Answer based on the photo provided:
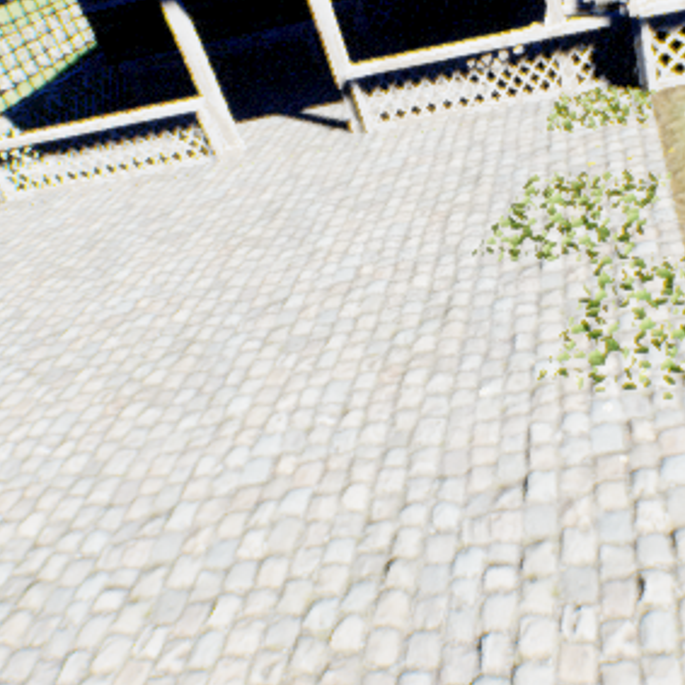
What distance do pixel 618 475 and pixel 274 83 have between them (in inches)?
458

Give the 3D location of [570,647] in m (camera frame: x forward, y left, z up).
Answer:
(3.96, -1.16, -1.50)

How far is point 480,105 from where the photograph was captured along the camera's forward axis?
10063 millimetres

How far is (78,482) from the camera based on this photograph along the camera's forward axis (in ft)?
21.4

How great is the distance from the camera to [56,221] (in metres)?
11.6

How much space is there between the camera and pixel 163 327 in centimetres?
807

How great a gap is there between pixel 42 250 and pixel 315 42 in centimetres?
694

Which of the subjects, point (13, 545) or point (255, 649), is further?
point (13, 545)

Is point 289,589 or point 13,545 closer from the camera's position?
point 289,589

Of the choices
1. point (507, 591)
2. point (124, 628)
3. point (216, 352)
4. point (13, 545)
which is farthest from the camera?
point (216, 352)

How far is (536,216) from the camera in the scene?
7.39 metres

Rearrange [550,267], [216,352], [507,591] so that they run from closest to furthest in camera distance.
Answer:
[507,591]
[550,267]
[216,352]

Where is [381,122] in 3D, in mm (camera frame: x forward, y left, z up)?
(10633, -558, 3113)

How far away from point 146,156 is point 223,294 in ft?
15.5

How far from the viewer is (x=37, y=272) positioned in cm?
1029

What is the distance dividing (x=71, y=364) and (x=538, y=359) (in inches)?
183

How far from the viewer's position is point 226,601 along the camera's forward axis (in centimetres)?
505

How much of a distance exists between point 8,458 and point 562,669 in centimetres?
500

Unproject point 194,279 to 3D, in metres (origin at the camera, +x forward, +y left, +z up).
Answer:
(8.72, 1.52, 0.73)

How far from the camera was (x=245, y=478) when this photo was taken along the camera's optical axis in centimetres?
587

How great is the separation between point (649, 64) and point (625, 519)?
6489 mm

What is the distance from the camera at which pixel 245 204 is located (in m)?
10.0

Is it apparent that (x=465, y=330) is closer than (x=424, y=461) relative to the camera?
No
